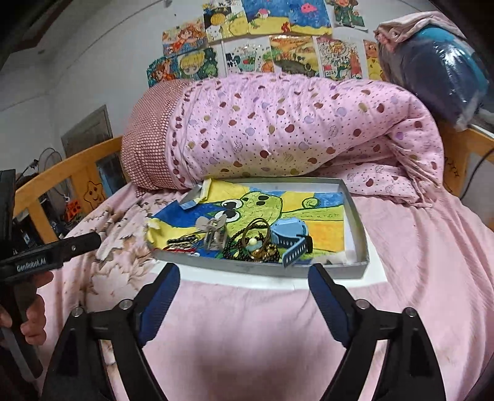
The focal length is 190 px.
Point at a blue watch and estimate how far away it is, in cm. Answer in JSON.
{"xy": [285, 227], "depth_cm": 27.2}
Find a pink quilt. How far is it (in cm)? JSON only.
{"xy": [225, 343], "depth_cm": 17.6}
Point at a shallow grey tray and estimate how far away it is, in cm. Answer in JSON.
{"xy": [355, 240], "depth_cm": 26.5}
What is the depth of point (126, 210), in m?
0.473
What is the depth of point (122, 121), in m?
1.098
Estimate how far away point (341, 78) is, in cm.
78.5
